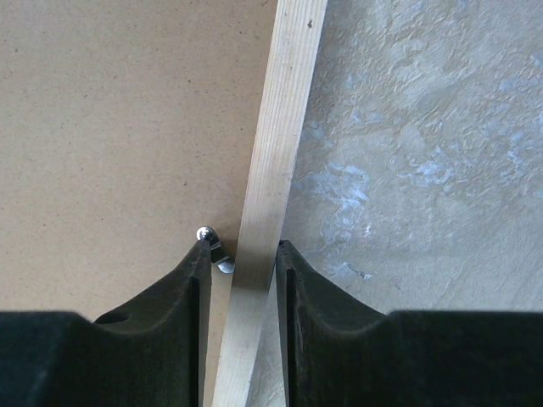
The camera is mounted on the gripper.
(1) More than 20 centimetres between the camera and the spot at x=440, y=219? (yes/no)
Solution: no
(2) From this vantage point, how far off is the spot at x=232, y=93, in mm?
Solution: About 137 millimetres.
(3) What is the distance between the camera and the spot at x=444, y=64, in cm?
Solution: It's roughly 13.2 centimetres from the lens.
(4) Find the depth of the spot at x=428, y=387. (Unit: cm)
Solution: 3.1 centimetres from the camera.
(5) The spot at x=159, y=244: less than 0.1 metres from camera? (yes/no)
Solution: no
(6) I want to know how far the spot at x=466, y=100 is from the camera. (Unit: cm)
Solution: Somewhere near 13.6 centimetres.
